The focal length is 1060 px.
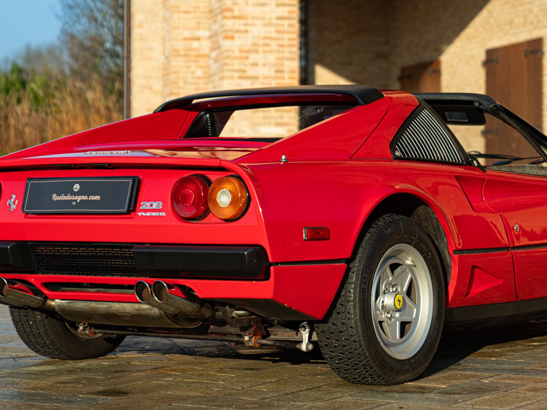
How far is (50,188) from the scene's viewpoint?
4355 millimetres

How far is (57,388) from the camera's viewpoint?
4.61 m

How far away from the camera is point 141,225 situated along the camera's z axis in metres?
4.07

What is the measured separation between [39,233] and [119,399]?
2.44 ft

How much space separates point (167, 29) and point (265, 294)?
15.1 metres

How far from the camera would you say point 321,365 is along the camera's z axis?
504 centimetres

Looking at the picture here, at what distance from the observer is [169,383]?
4.67m

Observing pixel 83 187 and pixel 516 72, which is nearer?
pixel 83 187

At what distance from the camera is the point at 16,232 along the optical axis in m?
4.40

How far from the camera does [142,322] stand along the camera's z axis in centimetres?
434

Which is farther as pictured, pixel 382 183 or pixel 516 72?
pixel 516 72

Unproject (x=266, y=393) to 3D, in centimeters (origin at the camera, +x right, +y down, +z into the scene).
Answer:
(-3, 77, 439)

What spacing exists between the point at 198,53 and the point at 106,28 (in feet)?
80.1

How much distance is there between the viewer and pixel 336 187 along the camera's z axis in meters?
4.15

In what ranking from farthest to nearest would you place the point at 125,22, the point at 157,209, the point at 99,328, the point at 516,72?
the point at 125,22
the point at 516,72
the point at 99,328
the point at 157,209

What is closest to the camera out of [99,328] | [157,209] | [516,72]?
[157,209]

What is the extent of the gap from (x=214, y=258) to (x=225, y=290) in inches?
5.6

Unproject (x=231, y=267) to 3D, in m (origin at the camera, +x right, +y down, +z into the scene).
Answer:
(-0.15, 0.23, 3.87)

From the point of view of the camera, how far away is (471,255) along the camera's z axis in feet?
15.5

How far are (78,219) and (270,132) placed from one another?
31.4 feet

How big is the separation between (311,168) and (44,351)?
1872 millimetres

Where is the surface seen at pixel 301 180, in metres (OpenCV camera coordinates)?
(0.11, -0.09, 4.06)
